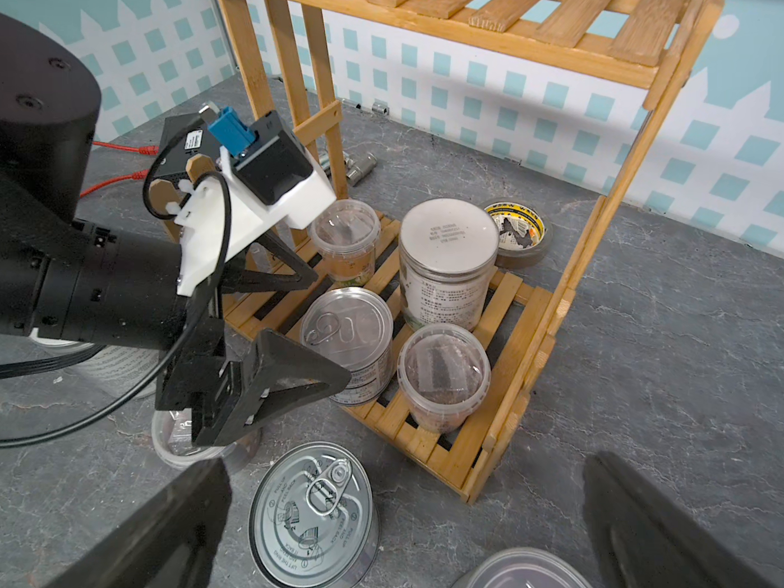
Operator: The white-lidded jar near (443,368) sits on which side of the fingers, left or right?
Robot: right
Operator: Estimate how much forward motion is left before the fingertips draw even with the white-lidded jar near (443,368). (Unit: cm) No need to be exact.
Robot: 17
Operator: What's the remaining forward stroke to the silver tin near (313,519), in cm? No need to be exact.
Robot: 8
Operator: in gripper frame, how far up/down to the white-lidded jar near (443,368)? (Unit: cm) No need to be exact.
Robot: down 10
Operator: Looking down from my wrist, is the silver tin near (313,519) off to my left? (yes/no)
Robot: yes
